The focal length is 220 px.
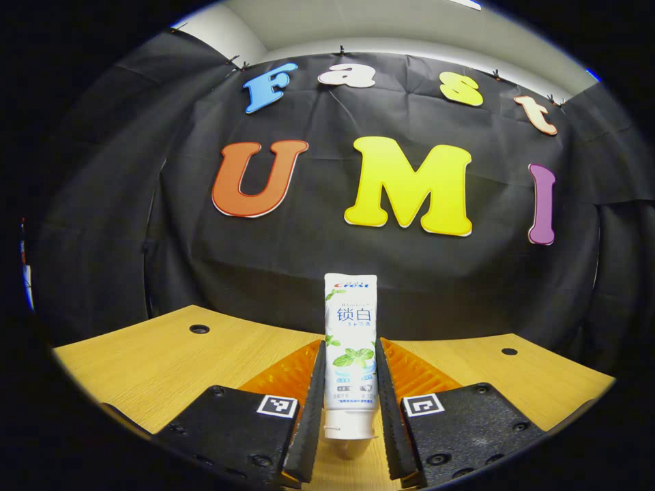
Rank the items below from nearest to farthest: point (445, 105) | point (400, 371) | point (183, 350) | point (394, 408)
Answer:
point (394, 408), point (400, 371), point (183, 350), point (445, 105)

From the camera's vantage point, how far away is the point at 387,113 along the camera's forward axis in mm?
551

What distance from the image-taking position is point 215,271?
23.52 inches

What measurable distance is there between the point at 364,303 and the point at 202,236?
2.100 ft

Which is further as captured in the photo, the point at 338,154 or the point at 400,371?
the point at 338,154

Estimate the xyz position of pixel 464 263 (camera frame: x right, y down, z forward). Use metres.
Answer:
(0.364, 0.054, 0.497)

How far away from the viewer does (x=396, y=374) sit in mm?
84

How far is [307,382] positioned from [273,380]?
0.054ft

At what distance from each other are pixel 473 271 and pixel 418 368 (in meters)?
0.539

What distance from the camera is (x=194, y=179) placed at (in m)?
0.611

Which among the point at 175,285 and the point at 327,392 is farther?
the point at 175,285

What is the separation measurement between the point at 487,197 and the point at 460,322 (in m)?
0.426

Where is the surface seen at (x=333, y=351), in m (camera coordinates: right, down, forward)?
(0.002, 0.067, 0.109)

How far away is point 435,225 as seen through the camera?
51.0 centimetres

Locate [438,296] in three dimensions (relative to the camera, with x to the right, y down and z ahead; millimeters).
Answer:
(292, 156, 511)

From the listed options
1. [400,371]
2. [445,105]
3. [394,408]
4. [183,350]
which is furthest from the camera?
[445,105]

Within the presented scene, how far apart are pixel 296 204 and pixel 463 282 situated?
52.0 centimetres

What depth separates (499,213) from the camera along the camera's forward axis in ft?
1.580

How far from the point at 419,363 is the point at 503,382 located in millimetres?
432

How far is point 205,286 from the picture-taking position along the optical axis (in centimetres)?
60.6

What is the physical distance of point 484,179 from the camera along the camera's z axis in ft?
1.612

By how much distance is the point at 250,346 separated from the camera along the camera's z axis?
43.5 centimetres
